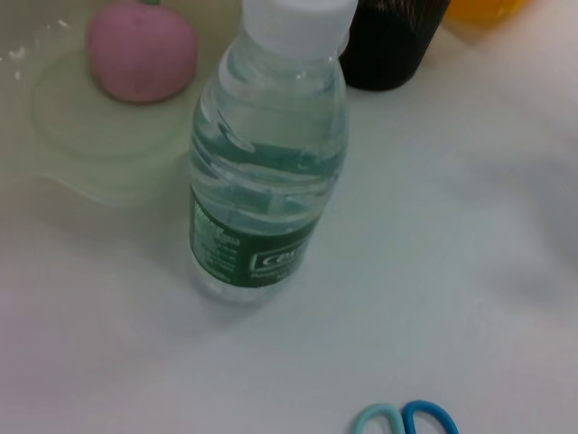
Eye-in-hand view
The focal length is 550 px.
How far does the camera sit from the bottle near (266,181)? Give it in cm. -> roughly 19.3cm
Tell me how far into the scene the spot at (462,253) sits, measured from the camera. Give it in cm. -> roughly 32.4cm
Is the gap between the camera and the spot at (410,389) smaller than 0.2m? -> nope
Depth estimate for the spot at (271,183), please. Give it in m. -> roughly 0.194m
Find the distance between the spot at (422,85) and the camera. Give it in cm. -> roughly 39.2cm
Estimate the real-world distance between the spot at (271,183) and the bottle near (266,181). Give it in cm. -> roughly 0.2cm
